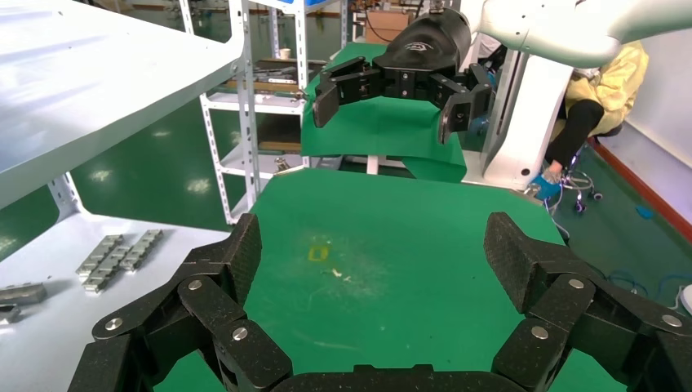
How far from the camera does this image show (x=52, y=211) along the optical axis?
223.8 cm

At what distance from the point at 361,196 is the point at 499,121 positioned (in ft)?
6.394

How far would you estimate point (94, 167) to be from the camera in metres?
2.723

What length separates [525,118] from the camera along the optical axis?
2124 millimetres

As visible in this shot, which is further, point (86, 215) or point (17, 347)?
point (86, 215)

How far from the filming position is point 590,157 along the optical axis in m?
3.726

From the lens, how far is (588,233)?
8.727ft

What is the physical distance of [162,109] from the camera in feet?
1.344

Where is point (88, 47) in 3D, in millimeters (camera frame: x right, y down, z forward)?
(-373, -220, 507)

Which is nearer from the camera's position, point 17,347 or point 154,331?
point 154,331

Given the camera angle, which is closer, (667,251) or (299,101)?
(299,101)

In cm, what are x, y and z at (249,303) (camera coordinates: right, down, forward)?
(-14.1, 14.9, 51.3)

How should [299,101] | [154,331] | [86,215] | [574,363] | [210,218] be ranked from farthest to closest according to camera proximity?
[210,218] → [299,101] → [86,215] → [574,363] → [154,331]

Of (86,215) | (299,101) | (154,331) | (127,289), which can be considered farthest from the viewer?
(299,101)

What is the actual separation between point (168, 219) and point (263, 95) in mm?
1113

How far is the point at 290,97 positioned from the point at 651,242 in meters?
2.793

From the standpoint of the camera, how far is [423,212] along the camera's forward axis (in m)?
0.726

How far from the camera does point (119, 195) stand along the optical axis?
2.450 meters

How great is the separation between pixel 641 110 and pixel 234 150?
351.7cm

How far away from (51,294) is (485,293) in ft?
2.454

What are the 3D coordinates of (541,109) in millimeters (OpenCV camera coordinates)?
(1139, -535, 2066)

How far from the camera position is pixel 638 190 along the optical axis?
316.6cm

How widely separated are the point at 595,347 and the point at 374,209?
0.624m
